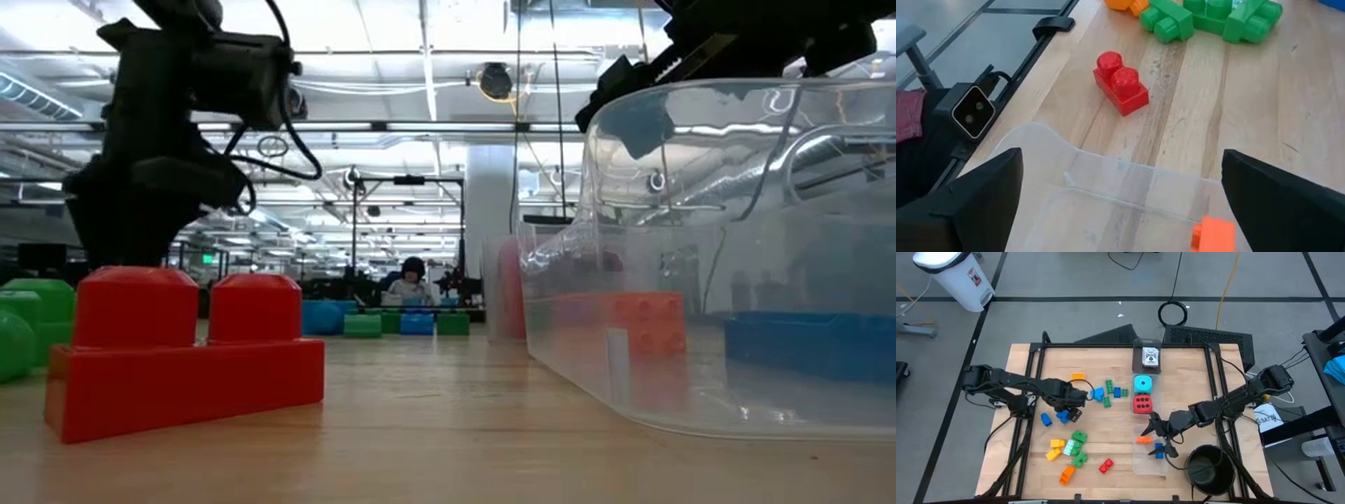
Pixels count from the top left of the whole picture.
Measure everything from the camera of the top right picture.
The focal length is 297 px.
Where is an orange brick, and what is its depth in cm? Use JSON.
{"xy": [1214, 247], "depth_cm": 16.5}
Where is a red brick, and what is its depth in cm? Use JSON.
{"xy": [1121, 83], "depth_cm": 28.2}
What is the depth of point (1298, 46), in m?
0.309
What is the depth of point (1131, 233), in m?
0.222
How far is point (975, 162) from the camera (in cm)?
30.1
